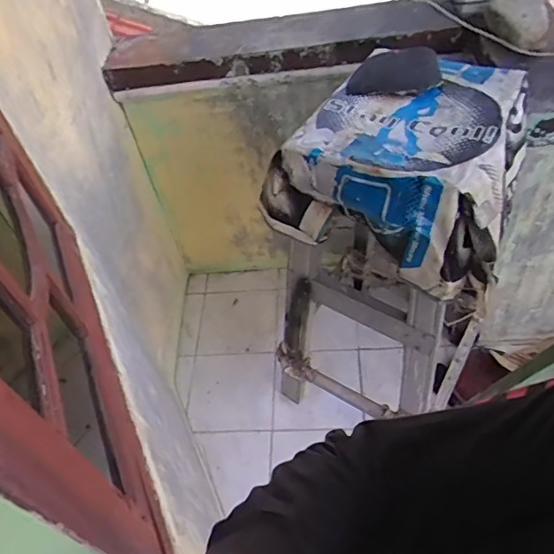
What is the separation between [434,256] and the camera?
0.91 meters

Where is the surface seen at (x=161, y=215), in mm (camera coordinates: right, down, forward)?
(-432, -230, 1908)

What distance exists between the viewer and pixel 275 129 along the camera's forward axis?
5.160 ft

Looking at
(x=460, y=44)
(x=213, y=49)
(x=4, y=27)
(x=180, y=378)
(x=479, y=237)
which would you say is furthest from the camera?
(x=180, y=378)

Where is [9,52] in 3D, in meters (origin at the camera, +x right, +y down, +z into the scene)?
(-0.538, -0.451, 1.025)

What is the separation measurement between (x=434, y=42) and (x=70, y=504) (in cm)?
129.1

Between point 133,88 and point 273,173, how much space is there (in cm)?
73.5

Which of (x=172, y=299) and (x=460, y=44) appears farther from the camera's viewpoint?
(x=172, y=299)

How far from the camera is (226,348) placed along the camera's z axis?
1878 mm

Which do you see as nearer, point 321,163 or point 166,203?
point 321,163

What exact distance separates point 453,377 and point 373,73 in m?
0.83

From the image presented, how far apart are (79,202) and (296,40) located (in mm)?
774

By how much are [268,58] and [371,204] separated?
0.69 metres

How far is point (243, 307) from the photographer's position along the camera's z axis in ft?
6.40

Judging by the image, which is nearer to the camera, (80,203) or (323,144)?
(323,144)

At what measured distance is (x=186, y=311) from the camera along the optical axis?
6.646ft

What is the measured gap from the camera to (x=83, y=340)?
2.527ft

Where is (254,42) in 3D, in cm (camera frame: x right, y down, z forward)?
(-6.7, -69.7, 151.9)

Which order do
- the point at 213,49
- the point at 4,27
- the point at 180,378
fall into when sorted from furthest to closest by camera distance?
1. the point at 180,378
2. the point at 213,49
3. the point at 4,27

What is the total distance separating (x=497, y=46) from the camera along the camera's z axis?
117.4cm

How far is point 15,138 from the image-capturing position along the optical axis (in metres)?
0.94

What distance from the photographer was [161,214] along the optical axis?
6.232 feet

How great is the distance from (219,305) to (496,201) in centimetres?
130.7
